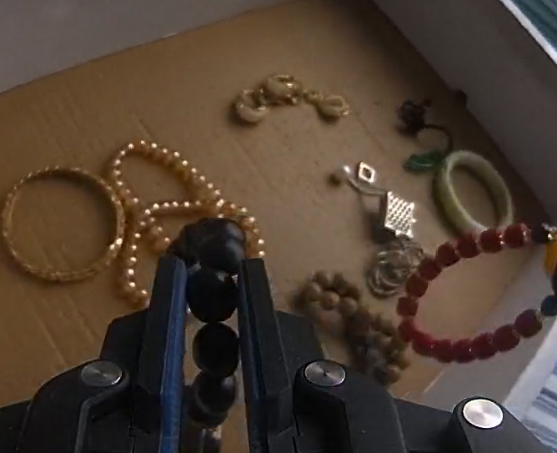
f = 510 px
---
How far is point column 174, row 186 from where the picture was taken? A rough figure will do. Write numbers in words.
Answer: Two hundred ninety-four millimetres.
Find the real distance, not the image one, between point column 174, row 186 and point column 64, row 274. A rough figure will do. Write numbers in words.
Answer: Eighty-four millimetres.
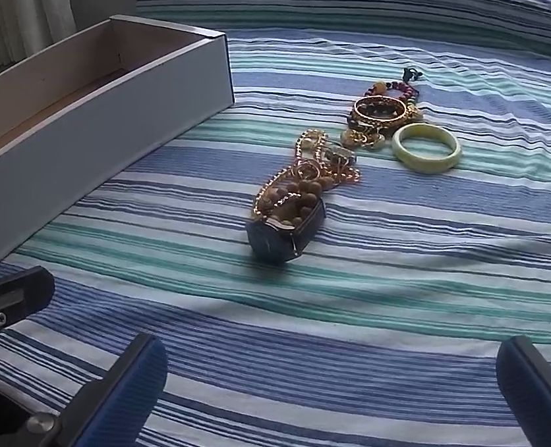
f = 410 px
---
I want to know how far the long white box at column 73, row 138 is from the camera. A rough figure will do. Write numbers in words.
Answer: Three hundred seventy-one millimetres.
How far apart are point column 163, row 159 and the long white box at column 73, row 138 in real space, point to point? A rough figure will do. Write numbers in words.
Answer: One hundred nine millimetres.
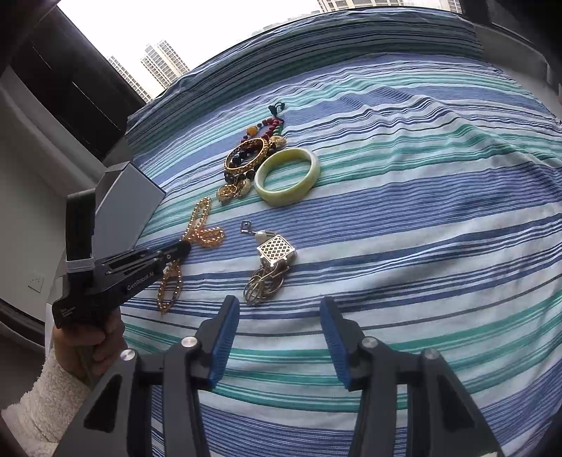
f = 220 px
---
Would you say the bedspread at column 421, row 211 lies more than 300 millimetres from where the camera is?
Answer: No.
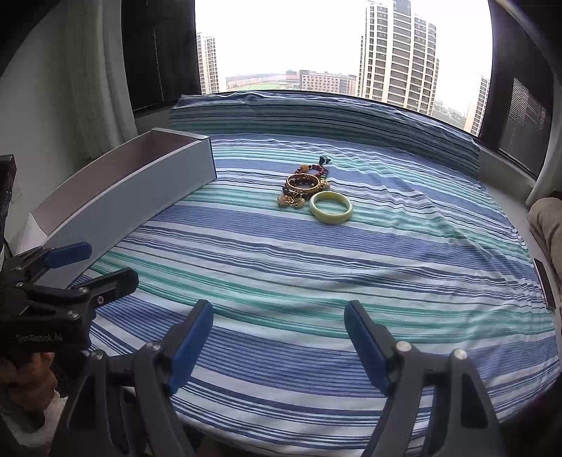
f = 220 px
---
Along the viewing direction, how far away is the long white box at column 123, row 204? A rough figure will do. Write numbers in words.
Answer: Two hundred ninety-nine millimetres.
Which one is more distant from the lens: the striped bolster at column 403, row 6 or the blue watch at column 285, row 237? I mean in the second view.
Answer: The striped bolster.
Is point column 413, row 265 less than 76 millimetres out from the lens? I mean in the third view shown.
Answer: No.
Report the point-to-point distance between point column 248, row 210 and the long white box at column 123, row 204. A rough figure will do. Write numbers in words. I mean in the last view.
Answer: Two hundred twenty-six millimetres.
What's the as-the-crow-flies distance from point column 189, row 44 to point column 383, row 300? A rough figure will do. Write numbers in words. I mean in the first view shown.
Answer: Two hundred eighteen millimetres.
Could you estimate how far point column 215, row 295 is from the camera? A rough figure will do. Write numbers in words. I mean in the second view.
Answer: Three hundred eight millimetres.
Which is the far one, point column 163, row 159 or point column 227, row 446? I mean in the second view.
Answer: Point column 163, row 159.
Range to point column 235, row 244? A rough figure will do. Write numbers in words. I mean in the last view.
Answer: Three hundred fourteen millimetres.
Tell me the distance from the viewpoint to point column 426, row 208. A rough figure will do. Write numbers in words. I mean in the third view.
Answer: One hundred forty-nine millimetres.
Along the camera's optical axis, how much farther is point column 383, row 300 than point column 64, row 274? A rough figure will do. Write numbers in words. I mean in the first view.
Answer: Seventy-five millimetres.
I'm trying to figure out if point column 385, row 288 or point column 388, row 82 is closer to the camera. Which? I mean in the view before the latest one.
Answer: Point column 385, row 288.
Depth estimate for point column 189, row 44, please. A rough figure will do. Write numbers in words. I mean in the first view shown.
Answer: Three hundred forty-two millimetres.
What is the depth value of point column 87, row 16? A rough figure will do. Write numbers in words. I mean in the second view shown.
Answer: Eight hundred sixty-two millimetres.
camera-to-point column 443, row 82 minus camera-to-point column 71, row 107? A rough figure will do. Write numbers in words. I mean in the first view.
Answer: One hundred fifty-nine millimetres.
